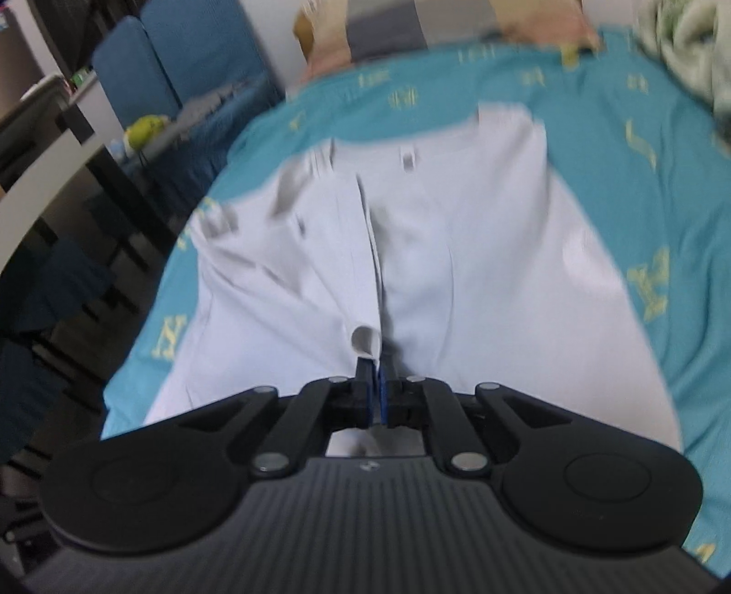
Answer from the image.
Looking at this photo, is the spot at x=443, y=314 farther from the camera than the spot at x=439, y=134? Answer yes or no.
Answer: No
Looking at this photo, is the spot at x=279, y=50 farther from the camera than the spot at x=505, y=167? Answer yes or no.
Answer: Yes
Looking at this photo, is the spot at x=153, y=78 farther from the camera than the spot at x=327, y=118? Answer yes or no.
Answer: Yes
